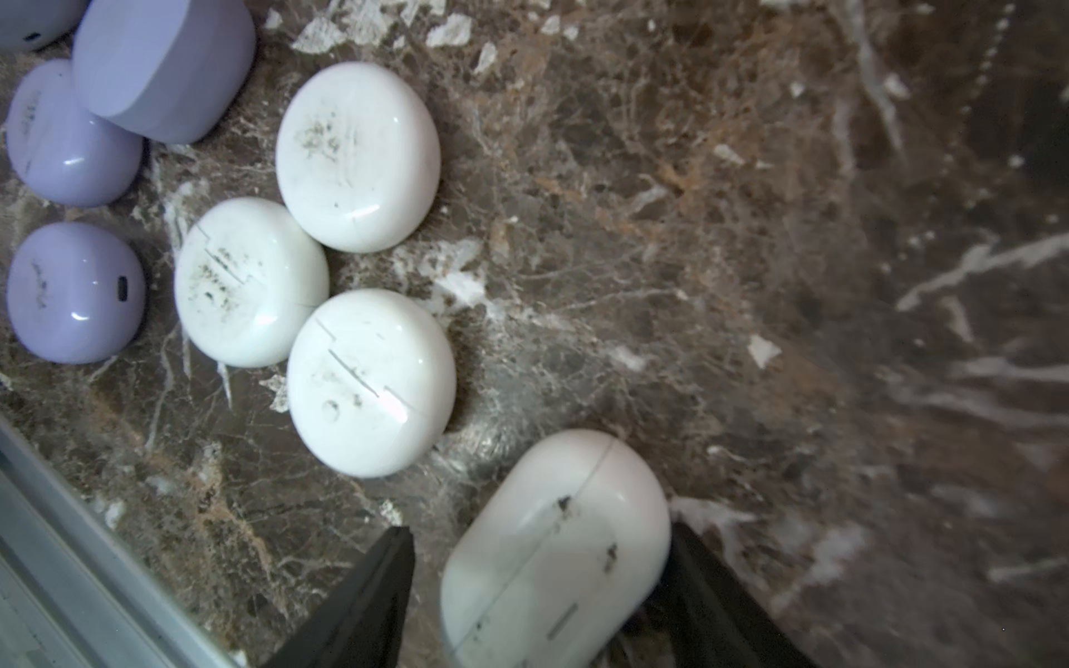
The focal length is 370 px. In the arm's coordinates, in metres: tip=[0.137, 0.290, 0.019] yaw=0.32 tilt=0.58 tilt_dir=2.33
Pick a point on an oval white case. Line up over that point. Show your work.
Oval white case: pixel (555, 549)
Where the gripper would land: (532, 548)
Offset right in the image ~ 0.009 m
Offset up in the image ~ 0.006 m
Image right, in the arm's axes = (cos(yaw), sin(yaw)) = (cos(0.32), sin(0.32)) = (0.949, 0.315)
Image up, in the arm's axes = (-sin(yaw), cos(yaw)) = (-0.315, 0.949)
Move = offset right * image right + offset up * image up = 0.009 * (0.949, 0.315) + 0.006 * (-0.315, 0.949) = (0.007, 0.009) m
New position = tip + move = (0.137, 0.290) + (0.007, 0.009) = (0.144, 0.299) m
Distance to move = sqrt(0.007**2 + 0.009**2) = 0.011 m
Lined up before the move (within 0.02 m)? 0.011 < 0.02, so yes
